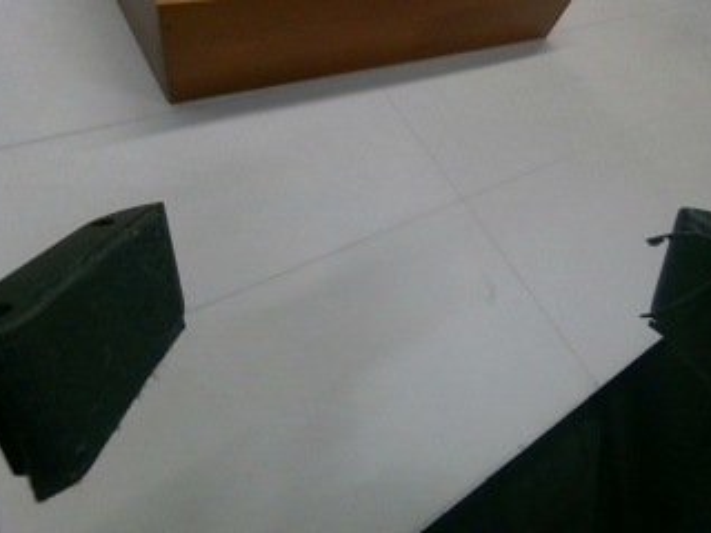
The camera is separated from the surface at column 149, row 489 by 15.0 centimeters.
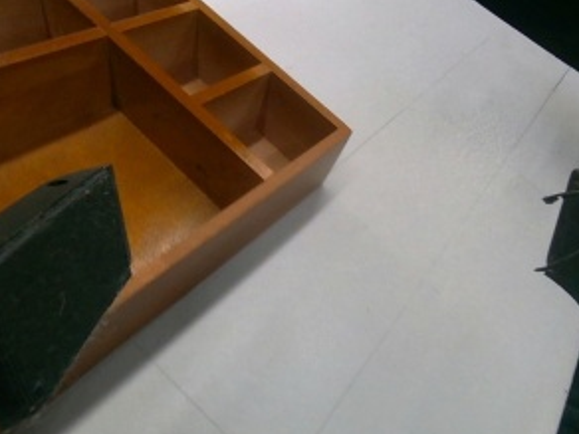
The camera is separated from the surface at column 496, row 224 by 31.3 centimeters.
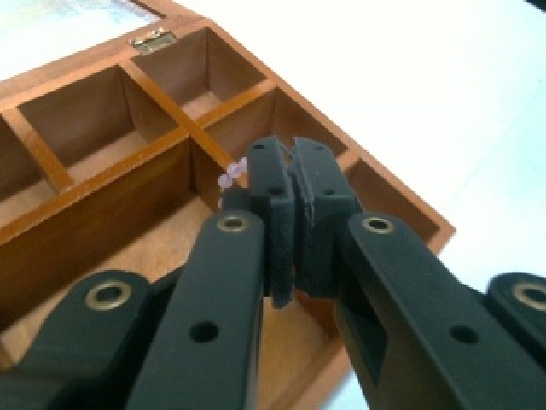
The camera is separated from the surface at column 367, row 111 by 29.3 centimeters.
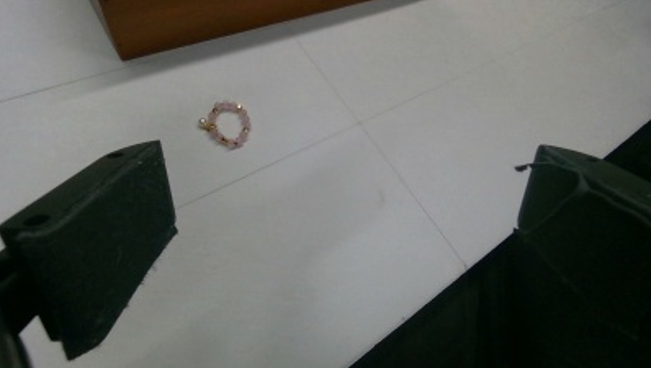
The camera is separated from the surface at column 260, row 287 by 16.7 centimeters.
